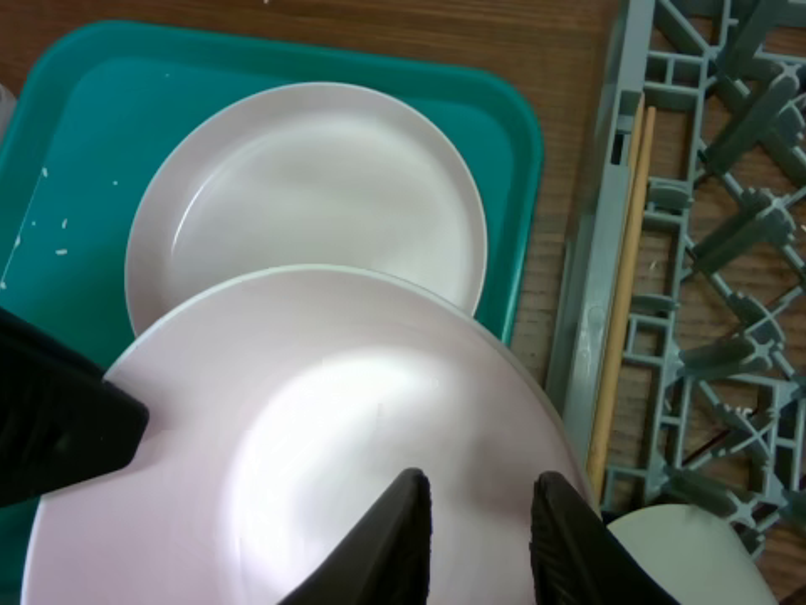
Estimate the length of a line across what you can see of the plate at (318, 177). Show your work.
Real size ~ 17.8 cm
Edge pixels: (136, 213), (477, 193)
Size in pixels = sqrt((477 - 136)**2 + (213 - 193)**2) = 342 px
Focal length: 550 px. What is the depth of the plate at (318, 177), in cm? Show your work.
Distance from the camera = focal length * real size / size in pixels = 550 * 17.8 / 342 = 28.6 cm
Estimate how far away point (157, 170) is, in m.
0.311
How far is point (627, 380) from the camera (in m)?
0.265
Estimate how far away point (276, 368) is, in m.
0.132
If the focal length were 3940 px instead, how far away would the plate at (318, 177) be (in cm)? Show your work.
Distance from the camera = focal length * real size / size in pixels = 3940 * 17.8 / 342 = 205.1 cm
